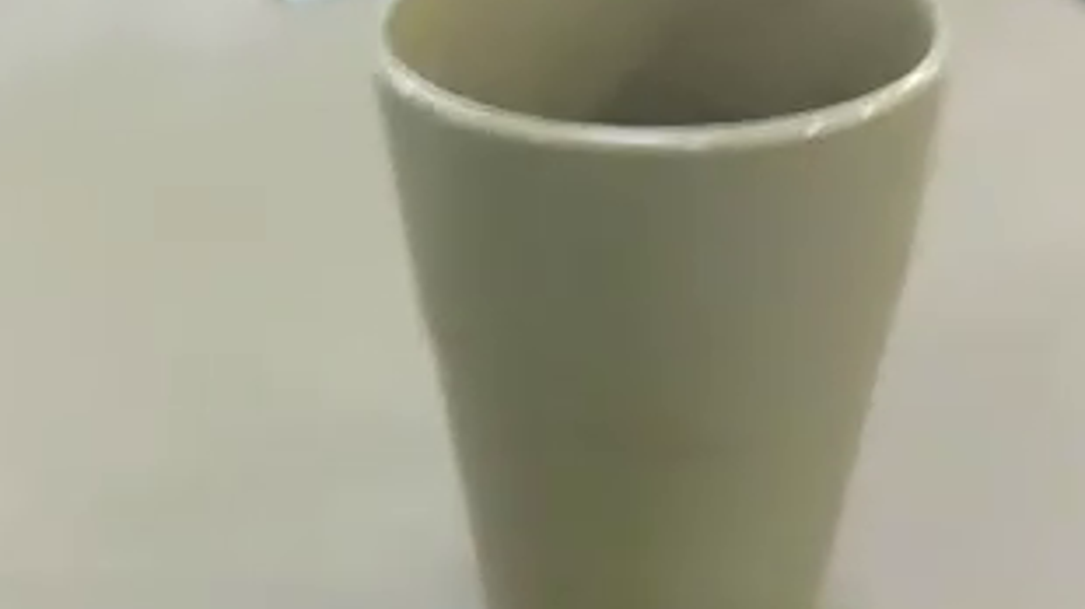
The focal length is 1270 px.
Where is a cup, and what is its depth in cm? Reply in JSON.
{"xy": [624, 187], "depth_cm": 15.6}
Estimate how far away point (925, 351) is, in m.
0.362
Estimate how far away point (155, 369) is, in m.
0.385
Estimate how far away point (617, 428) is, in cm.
18.5
